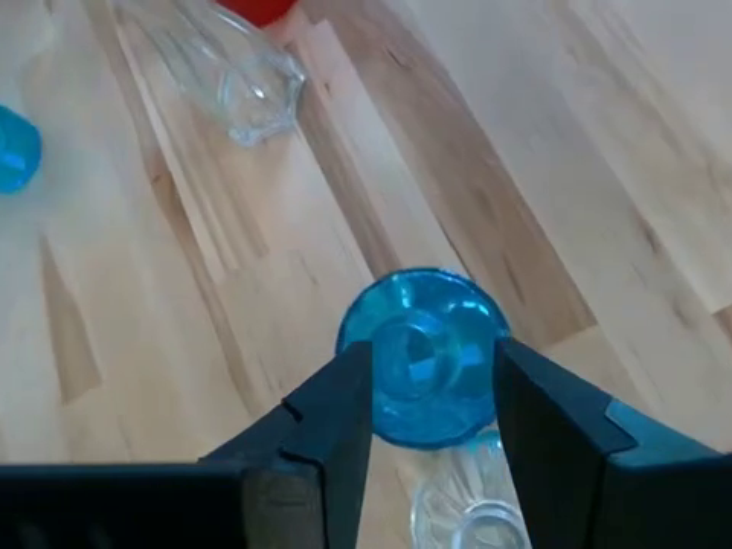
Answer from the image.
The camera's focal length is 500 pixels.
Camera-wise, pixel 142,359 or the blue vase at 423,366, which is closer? blue vase at 423,366
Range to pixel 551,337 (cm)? 24
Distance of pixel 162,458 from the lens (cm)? 29
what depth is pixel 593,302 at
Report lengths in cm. 23
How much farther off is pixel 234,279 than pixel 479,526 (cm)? 6
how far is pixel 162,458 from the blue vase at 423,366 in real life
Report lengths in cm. 20
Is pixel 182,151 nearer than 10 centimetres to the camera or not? no
